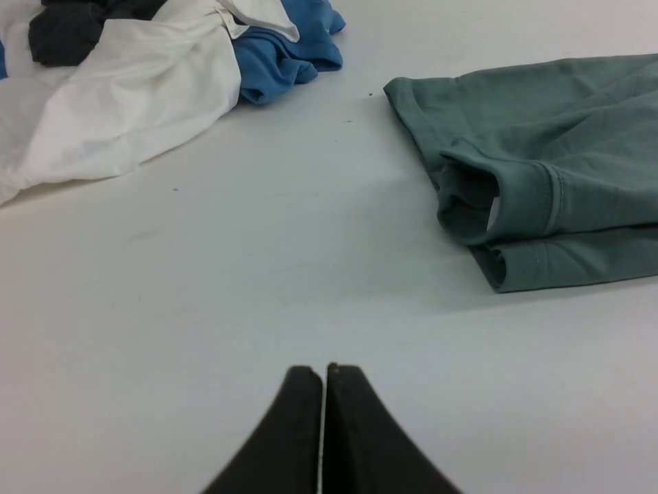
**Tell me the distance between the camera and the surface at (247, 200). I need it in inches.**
15.5 inches

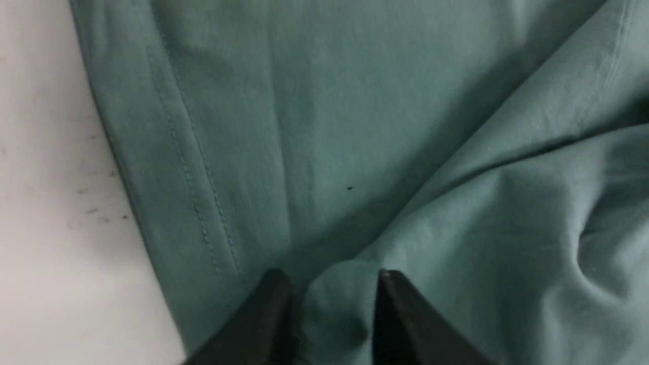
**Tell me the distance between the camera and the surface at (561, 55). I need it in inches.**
6.9 inches

